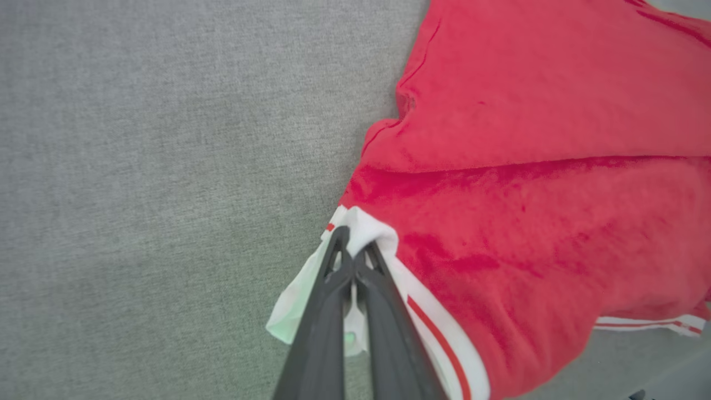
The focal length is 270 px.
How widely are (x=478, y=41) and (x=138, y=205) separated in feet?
0.71

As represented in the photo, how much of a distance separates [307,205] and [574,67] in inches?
7.94

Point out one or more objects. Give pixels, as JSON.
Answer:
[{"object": "white cuff", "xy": [295, 302]}]

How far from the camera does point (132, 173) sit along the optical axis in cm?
13.5

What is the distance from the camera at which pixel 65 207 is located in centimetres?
12.8

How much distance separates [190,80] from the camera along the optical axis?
0.484ft

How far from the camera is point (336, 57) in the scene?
0.16 metres

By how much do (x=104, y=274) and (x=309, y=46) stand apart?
16.2 cm

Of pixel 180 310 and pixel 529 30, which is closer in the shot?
pixel 180 310

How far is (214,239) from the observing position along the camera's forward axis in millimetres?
137

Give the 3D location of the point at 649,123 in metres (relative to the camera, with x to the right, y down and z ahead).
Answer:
(0.209, -0.049, 0.181)

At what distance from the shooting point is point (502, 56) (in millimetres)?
172

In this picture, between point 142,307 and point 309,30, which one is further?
point 309,30

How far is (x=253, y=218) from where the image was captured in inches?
5.57

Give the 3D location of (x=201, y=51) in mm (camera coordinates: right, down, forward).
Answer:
(-87, -80, 152)

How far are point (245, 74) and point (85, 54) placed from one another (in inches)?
3.60

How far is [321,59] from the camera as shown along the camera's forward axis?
16.1 centimetres
